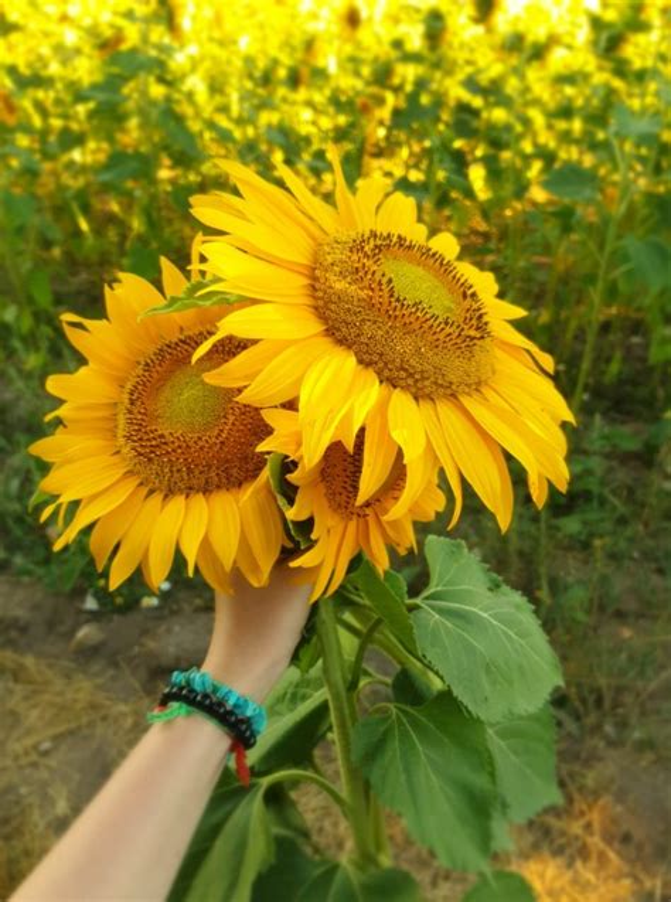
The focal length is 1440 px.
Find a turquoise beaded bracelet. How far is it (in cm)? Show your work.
Position in the image: (224, 694)
Edges: (174, 670), (266, 721)
Size in pixels = √((266 − 174)² + (721 − 670)²) = 105 px
Physical size ≈ 6.4 cm
Depth = focal length × physical size / size in pixels = 1440 × 6.4 / 105 = 87.8 cm
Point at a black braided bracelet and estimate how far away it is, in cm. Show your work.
Position in the image: (213, 711)
Edges: (169, 686), (255, 737)
Size in pixels = √((255 − 169)² + (737 − 686)²) = 100 px
Physical size ≈ 6.1 cm
Depth = focal length × physical size / size in pixels = 1440 × 6.1 / 100 = 87.8 cm
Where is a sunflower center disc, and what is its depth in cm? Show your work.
Position in the image: (404, 313)
Edges: (322, 244), (486, 380)
Size in pixels = √((486 − 322)² + (380 − 244)²) = 213 px
Physical size ≈ 11.9 cm
Depth = focal length × physical size / size in pixels = 1440 × 11.9 / 213 = 80.5 cm
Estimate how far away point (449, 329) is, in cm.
81.8
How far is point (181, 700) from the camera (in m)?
0.87
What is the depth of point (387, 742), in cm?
92.6
